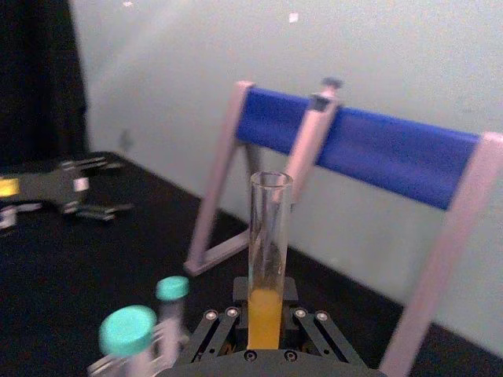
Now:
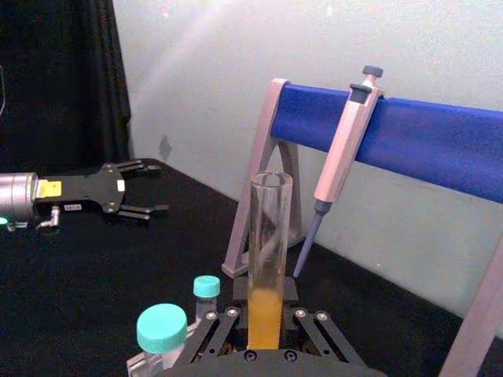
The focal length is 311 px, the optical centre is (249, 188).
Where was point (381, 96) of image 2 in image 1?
[340, 106]
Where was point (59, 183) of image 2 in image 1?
[14, 181]
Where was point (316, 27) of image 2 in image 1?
[279, 33]
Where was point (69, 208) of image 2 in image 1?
[25, 208]
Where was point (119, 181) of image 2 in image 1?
[78, 180]
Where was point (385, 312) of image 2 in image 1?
[339, 304]
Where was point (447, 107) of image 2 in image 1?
[395, 119]
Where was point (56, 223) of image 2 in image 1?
[11, 224]
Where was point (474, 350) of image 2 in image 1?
[413, 335]
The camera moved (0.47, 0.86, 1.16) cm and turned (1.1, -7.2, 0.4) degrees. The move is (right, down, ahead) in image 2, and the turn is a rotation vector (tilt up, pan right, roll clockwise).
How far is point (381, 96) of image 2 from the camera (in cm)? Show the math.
Match in image 1: (340, 106)
Lens distortion: small
Without the rotation = (340, 106) rotated by (-1.1, 7.2, -0.4) degrees = (383, 108)
Shift in y = 108 - 96 = 12 px
Pixels from centre = 108 - 188 = -80 px
Depth = (focal length * move down - pixels from centre * move ahead) / shift = (311 * 0.86 - (-80) * 1.16) / 12 = (267.46 - (-92.8)) / 12 = 360.26 / 12 = 30.0 cm
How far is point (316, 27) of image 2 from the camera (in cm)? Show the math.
Match in image 1: (279, 33)
Lens distortion: small
Without the rotation = (279, 33) rotated by (-1.1, 7.2, -0.4) degrees = (318, 37)
Shift in y = 37 - 27 = 10 px
Pixels from centre = 37 - 188 = -151 px
Depth = (focal length * move down - pixels from centre * move ahead) / shift = (311 * 0.86 - (-151) * 1.16) / 10 = (267.46 - (-175.16)) / 10 = 442.62 / 10 = 44.3 cm
